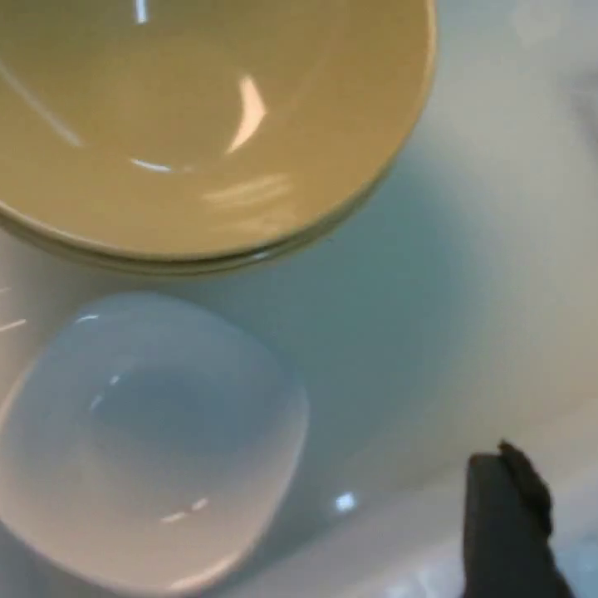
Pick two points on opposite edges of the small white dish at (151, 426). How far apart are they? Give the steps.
Real span: about 12.0 cm
Opposite edges: (23, 376), (271, 518)
Span in pixels = sqrt((271 - 23)^2 + (518 - 376)^2) = 286 px
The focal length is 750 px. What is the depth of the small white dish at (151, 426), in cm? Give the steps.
Depth = focal length * real span / span in pixels = 750 * 12.0 / 286 = 31.5 cm
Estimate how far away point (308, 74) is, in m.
0.354
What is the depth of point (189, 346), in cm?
33.7
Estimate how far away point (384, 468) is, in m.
0.362
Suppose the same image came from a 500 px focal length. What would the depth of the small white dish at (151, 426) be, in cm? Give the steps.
Depth = focal length * real span / span in pixels = 500 * 12.0 / 286 = 21.0 cm
